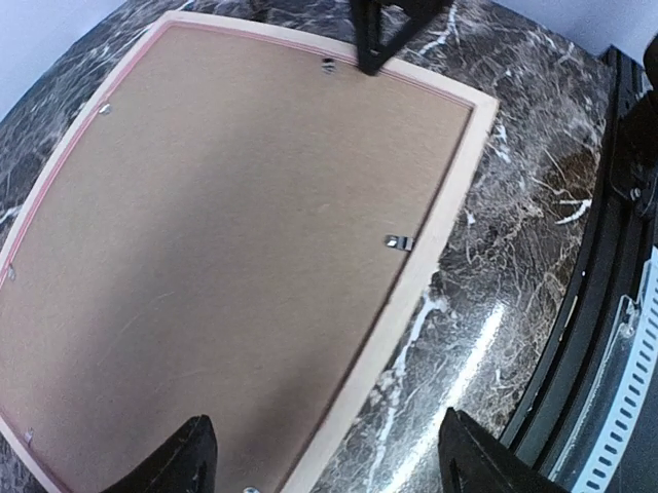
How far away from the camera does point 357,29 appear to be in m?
0.21

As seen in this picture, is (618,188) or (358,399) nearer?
(358,399)

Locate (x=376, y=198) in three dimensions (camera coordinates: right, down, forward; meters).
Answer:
(0.038, -0.033, 0.234)

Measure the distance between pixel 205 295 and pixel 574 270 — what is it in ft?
0.96

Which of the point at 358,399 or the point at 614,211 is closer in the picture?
the point at 358,399

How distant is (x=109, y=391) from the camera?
222 mm

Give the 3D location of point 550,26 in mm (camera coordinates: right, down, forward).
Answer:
(349, -335, 380)

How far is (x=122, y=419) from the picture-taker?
215mm

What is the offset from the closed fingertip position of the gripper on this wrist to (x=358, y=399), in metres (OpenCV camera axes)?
(0.022, 0.043, 0.120)

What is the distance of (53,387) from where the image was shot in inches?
8.81

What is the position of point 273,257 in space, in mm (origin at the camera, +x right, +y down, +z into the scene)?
(-32, 7, 242)

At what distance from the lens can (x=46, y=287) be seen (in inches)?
9.89

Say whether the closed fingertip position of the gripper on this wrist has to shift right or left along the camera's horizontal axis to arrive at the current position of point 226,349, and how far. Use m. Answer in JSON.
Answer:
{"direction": "left", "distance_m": 0.066}

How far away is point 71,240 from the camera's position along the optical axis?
0.26 m

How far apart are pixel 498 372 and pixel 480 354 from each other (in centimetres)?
1.9

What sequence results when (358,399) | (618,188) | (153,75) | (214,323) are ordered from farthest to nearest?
(153,75) > (618,188) > (214,323) > (358,399)

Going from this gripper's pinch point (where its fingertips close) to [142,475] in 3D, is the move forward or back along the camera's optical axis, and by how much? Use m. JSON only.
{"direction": "back", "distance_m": 0.035}

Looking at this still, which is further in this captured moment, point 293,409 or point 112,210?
point 112,210

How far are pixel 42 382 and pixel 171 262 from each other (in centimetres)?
16.9

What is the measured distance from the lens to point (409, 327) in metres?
0.24

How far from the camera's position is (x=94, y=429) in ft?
0.70

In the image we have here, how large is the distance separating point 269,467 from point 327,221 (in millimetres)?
171

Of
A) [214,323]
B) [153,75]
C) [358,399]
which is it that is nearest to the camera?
[358,399]

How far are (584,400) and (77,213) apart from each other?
0.46 metres

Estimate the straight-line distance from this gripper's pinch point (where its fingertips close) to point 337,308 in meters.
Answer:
0.14

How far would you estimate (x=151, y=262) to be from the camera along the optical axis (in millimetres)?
251

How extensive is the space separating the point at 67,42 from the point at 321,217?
541mm
